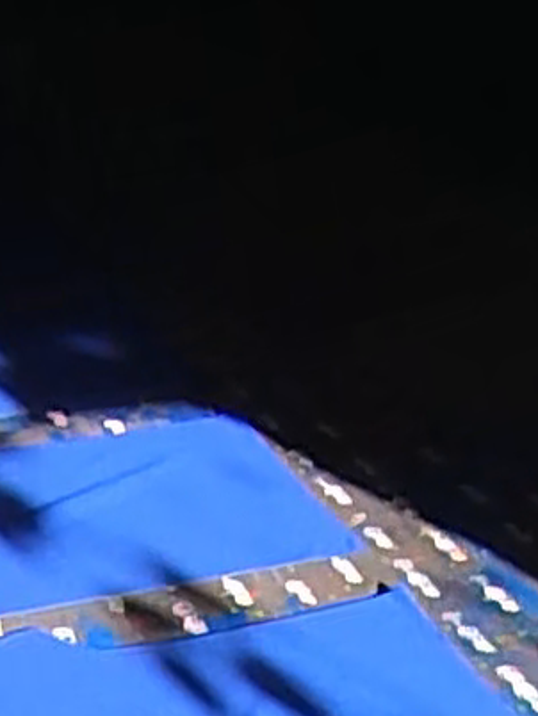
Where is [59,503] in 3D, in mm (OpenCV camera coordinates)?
(-201, 139, 1165)

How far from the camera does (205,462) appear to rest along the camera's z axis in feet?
4.048

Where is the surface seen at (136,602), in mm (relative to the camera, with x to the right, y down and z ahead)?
(-109, 203, 1005)

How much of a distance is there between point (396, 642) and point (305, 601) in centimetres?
9.0

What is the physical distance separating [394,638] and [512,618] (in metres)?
0.110

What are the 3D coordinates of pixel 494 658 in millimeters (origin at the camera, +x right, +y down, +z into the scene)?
(179, 238, 975)

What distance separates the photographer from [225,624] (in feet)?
3.264

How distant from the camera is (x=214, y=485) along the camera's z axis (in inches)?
46.74

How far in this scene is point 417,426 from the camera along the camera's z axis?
1384mm

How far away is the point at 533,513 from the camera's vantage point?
1288 millimetres

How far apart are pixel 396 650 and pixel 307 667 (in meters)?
0.079

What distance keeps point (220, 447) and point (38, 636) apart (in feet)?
1.228

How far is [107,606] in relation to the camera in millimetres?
997

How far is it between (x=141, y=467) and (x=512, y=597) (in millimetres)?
389

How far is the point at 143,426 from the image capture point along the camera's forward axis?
52.43 inches

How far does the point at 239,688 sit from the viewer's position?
904 millimetres

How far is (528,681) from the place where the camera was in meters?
0.949
